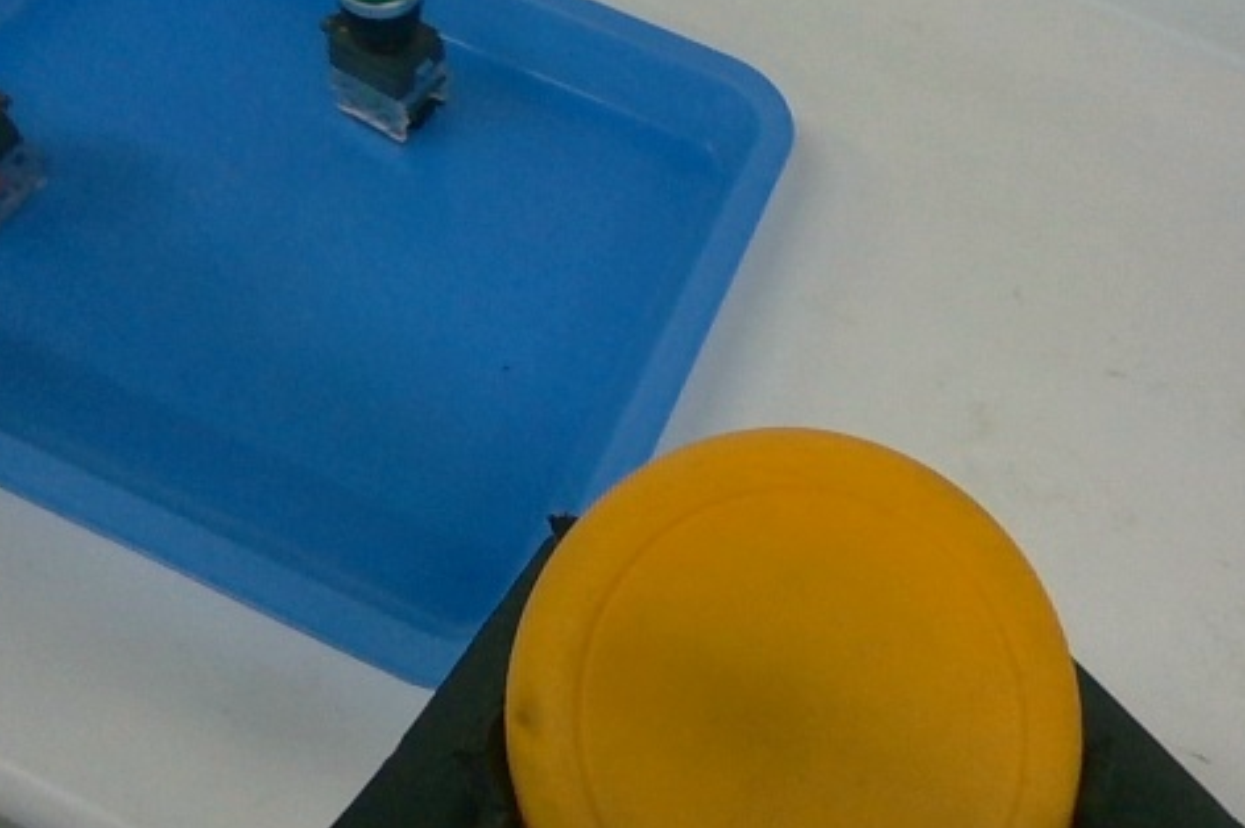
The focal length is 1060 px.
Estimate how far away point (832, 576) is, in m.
0.067
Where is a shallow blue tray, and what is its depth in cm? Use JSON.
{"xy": [309, 357], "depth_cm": 34.6}
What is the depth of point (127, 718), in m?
0.286
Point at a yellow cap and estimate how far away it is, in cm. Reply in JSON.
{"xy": [797, 713], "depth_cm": 6.5}
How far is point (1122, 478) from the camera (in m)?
0.374
